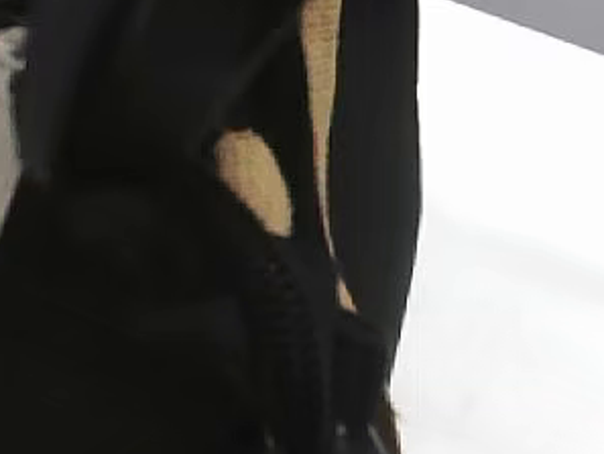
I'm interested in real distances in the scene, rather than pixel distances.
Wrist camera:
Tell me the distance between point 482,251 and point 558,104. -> approximately 7.2 inches
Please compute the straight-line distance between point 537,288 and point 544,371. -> approximately 2.2 inches
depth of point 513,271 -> approximately 18.5 inches
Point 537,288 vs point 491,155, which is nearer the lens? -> point 537,288
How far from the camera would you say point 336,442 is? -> approximately 4.2 inches
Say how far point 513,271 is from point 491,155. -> approximately 4.1 inches
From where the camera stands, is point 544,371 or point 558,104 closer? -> point 544,371
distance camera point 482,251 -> approximately 18.8 inches
